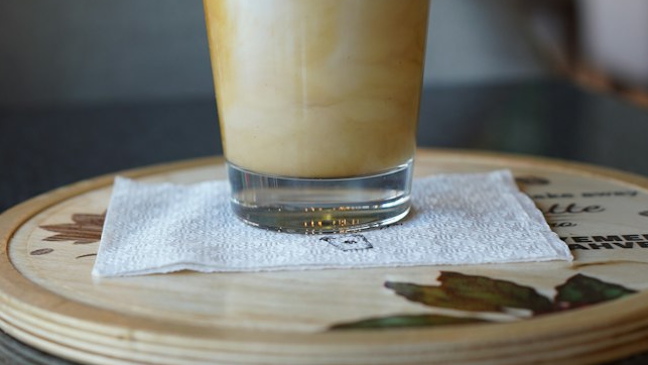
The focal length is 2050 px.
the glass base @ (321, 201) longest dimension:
5.8 cm
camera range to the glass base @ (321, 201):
67.4 cm
